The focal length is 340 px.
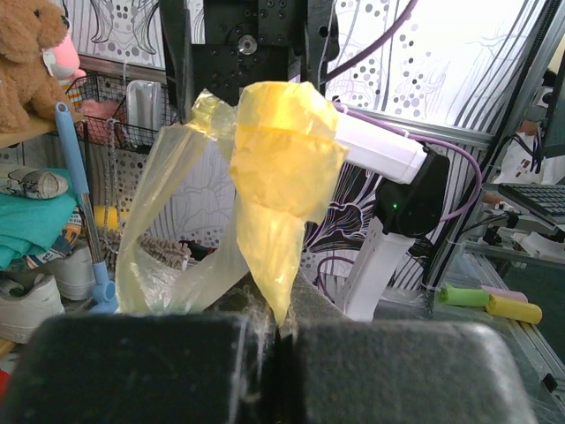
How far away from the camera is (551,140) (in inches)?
25.32

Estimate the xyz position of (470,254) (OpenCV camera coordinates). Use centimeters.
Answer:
(67.5, 13.4, 122.8)

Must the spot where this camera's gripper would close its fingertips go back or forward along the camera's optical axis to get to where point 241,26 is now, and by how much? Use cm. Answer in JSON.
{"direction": "forward", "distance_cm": 6.3}

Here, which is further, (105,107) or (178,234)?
(178,234)

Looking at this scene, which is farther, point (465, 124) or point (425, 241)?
point (425, 241)

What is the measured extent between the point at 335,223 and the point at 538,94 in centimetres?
50.6

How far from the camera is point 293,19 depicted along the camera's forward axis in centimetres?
20.5

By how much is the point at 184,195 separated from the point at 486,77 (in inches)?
29.53

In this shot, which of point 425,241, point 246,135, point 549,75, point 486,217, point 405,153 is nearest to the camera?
point 246,135

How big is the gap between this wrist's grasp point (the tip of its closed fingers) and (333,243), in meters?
0.790

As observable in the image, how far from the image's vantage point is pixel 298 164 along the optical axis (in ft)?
0.299

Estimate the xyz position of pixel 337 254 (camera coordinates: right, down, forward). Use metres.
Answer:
(0.151, 0.102, 0.939)

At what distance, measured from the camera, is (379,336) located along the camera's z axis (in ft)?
0.112

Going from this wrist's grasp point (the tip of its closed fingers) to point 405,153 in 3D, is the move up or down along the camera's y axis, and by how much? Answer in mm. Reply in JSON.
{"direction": "up", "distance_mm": 92}

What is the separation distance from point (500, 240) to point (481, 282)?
1.220ft

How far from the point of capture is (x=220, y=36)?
21.6cm

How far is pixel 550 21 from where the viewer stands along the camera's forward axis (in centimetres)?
62.8

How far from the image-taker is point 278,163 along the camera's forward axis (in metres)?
0.090

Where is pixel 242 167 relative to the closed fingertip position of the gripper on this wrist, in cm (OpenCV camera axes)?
(-0.9, -2.9, -5.8)

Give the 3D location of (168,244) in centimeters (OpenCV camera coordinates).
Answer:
(-28.3, 6.6, 85.3)

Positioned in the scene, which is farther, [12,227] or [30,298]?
[30,298]

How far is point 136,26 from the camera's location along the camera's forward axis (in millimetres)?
742

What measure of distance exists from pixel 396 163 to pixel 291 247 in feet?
1.168

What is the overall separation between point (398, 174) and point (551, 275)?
1.202 meters

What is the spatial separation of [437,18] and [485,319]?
74.9 cm

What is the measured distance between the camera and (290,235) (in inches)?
3.71

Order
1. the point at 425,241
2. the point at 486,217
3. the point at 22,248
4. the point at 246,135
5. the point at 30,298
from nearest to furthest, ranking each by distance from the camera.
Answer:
the point at 246,135
the point at 22,248
the point at 30,298
the point at 486,217
the point at 425,241
